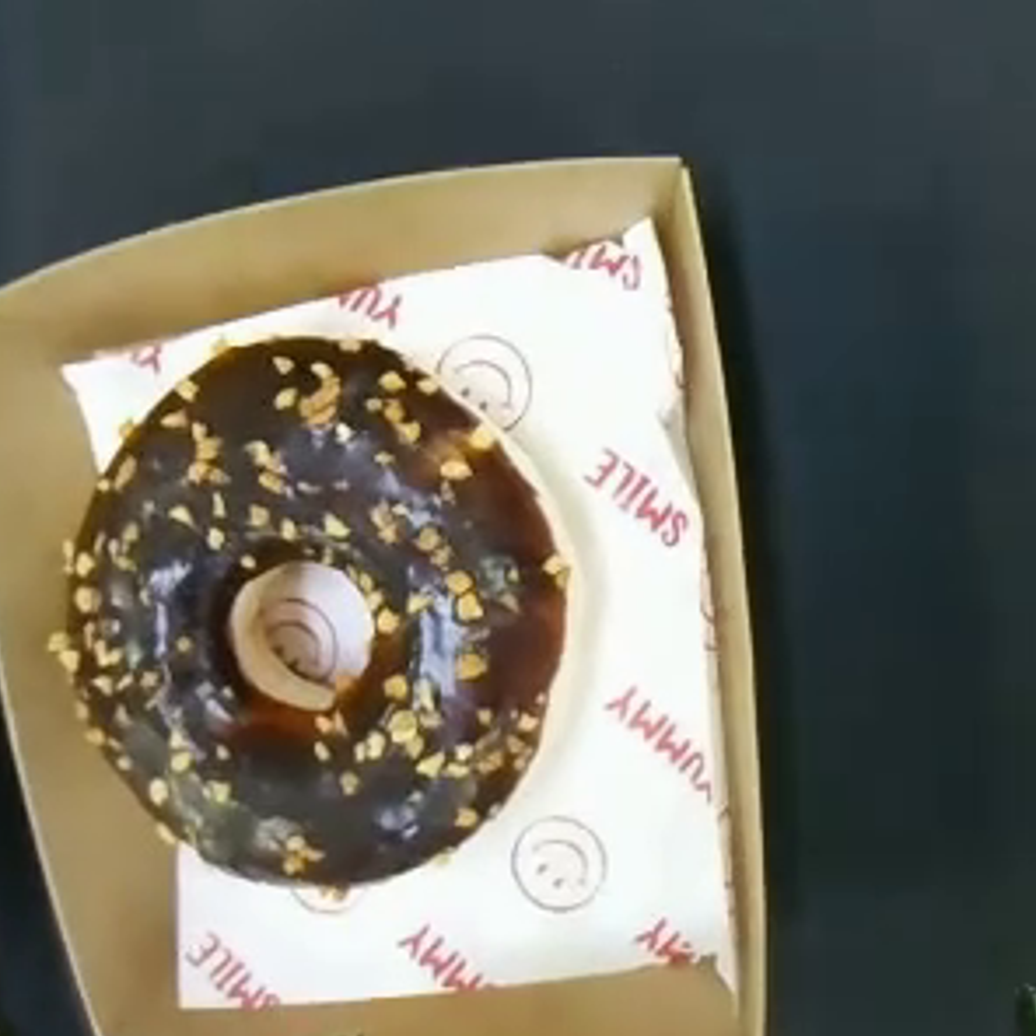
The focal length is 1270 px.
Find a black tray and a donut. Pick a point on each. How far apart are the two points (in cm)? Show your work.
Black tray: pixel (939, 57), depth ≈ 20.0 cm
Donut: pixel (334, 757), depth ≈ 21.9 cm
Difference across the image ≈ 16.3 cm
Depth difference = 21.9 − 20.0 = 1.9 cm
Total distance = √(difference across the image² + depth difference²) = √(16.3² + 1.9²) = 16.4 cm
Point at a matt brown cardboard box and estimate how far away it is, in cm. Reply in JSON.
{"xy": [271, 257], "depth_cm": 21.3}
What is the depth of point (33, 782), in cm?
23.1
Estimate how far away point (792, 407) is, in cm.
22.0
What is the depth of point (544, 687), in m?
0.22
